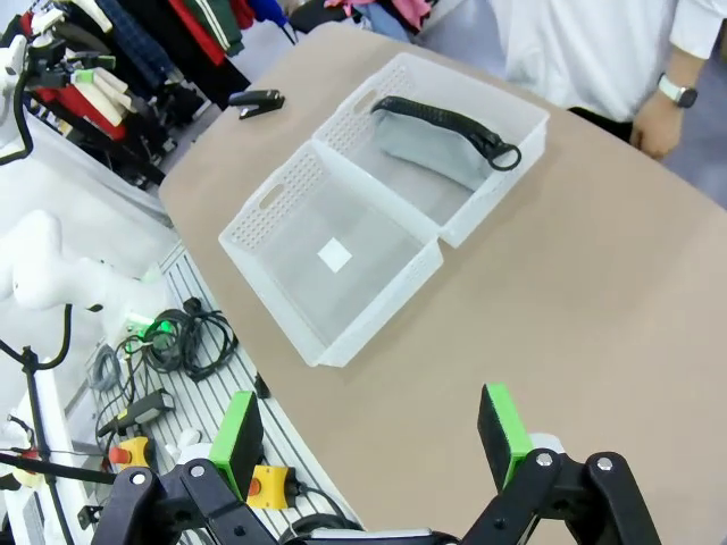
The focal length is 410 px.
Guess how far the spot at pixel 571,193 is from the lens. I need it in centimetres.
48.0 cm.
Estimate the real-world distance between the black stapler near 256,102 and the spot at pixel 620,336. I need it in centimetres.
78.4 cm.
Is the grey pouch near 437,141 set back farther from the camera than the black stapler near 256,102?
No.
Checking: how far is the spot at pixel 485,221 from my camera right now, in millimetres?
520 mm.
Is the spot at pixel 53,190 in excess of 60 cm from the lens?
Yes.
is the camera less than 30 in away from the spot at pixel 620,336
Yes.
